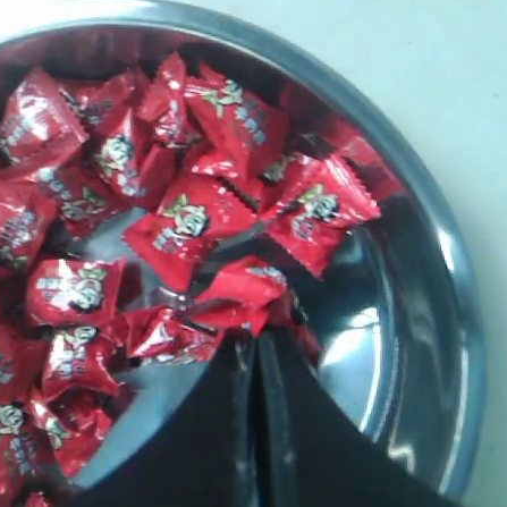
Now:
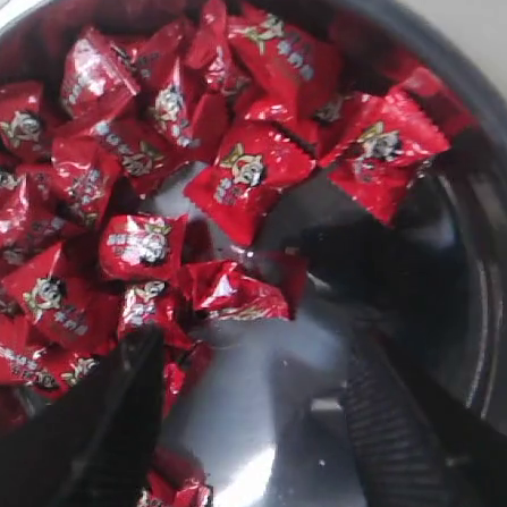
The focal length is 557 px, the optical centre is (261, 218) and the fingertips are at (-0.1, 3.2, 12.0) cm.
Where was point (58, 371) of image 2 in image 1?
out of view
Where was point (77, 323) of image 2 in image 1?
[2, 372]
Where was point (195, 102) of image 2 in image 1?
[145, 154]
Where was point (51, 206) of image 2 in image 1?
out of view
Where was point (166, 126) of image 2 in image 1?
[111, 174]
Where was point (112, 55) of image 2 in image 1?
[61, 100]
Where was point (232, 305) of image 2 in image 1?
[167, 353]
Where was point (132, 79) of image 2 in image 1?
[80, 126]
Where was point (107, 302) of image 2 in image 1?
[34, 348]
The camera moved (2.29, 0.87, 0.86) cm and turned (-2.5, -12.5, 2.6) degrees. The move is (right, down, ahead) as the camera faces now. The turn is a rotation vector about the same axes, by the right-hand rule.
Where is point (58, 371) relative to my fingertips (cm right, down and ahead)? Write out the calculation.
Same point in image 1: out of view, so can't triangulate
Depth by eye ≈ 20.9 cm
Right of the camera = (x - centre x) · depth / focal length = (58 - 261) · 20.9 / 557 = -7.6 cm
Down from the camera = (y - centre y) · depth / focal length = (371 - 218) · 20.9 / 557 = 5.7 cm
From the fingertips = (right, down, depth) - fingertips = (-7.6, 5.7, 20.9) - (-0.1, 3.2, 12.0) = (-7.5, 2.5, 8.9) cm
Would closing now pinch that exact spot? no
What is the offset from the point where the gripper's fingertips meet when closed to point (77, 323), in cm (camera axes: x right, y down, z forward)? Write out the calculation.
Same point in image 1: (2, 372)
Lens distortion: small
With the camera's turn undone = (2, 372) rotated by (2.5, 12.5, -2.6) degrees = (146, 344)
Disparity in x = 146 - 77 = 69 px
Pixels from centre = 146 - 261 = -115 px
Depth = (focal length · move right - pixels from centre · move ahead) / disparity = (557 · 2.29 - (-115) · 0.86) / 69 = (1275.53 - (-98.9)) / 69 = 1374.43 / 69 = 19.9 cm
Right of the camera = (x - centre x) · depth / focal length = (77 - 261) · 19.9 / 557 = -6.6 cm
Down from the camera = (y - centre y) · depth / focal length = (323 - 218) · 19.9 / 557 = 3.8 cm
From the fingertips = (right, down, depth) - fingertips = (-6.6, 3.8, 19.9) - (-0.1, 3.2, 12.0) = (-6.5, 0.6, 7.9) cm
Would closing now pinch that exact spot? no
